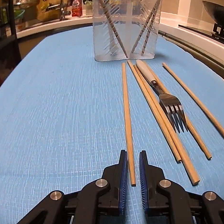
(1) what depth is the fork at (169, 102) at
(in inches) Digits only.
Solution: 6.7
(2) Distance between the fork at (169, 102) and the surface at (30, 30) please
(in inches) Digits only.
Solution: 39.4
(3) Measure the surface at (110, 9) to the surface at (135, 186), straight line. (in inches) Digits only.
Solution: 11.7
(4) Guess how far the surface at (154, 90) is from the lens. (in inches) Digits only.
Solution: 8.3
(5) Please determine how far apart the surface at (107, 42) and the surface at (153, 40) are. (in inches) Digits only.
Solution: 4.1
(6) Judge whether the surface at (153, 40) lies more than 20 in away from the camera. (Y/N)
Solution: N
